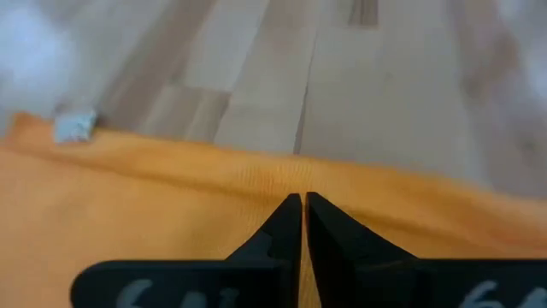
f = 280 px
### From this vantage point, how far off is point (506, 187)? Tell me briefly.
Seen from the camera, point (506, 187) lies at a depth of 4.7 inches.

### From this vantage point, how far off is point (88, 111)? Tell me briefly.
Seen from the camera, point (88, 111) lies at a depth of 5.9 inches.

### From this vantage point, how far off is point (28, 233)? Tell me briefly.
Seen from the camera, point (28, 233) lies at a depth of 4.8 inches.

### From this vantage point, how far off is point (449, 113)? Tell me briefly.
Seen from the camera, point (449, 113) lies at a depth of 5.5 inches.

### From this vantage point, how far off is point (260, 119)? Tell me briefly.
Seen from the camera, point (260, 119) lies at a depth of 5.6 inches.

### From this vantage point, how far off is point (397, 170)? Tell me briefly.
Seen from the camera, point (397, 170) lies at a depth of 4.9 inches.

